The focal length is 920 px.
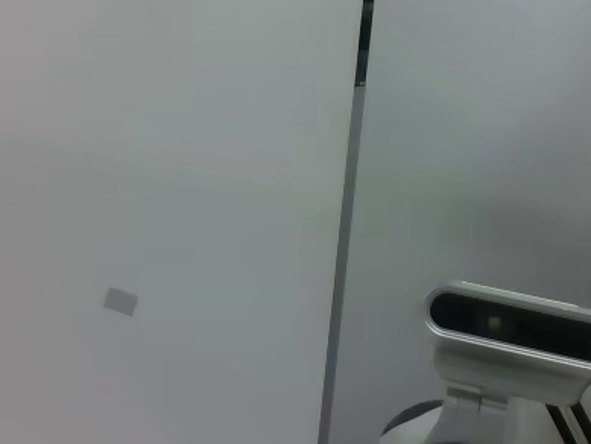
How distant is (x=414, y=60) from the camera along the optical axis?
1412 millimetres

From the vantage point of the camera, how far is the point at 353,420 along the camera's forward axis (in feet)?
4.46

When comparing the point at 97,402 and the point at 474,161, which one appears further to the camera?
the point at 474,161

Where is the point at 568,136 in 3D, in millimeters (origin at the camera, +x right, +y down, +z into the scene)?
(409, -129, 1395)

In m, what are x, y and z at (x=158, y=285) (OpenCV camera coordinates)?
(-0.123, 0.057, 0.832)

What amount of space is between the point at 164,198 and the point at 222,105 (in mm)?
101

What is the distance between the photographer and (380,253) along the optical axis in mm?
1375

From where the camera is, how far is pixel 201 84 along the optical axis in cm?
85.1

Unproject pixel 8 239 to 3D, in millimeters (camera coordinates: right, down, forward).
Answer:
(-257, 16, 830)

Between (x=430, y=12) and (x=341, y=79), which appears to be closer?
(x=341, y=79)

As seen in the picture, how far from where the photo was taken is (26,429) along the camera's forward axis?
32.19 inches

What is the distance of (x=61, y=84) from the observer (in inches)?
33.29

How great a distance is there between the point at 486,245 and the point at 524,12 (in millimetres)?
363

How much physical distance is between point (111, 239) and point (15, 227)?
8.6 centimetres

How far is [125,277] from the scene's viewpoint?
32.74 inches

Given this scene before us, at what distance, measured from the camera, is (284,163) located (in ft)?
2.78

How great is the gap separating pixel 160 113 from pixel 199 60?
0.06 m

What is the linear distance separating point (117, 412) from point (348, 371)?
1.955ft

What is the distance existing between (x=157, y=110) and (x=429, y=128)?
2.113ft

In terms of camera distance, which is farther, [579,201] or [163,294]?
[579,201]

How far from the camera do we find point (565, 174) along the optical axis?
1.39 metres
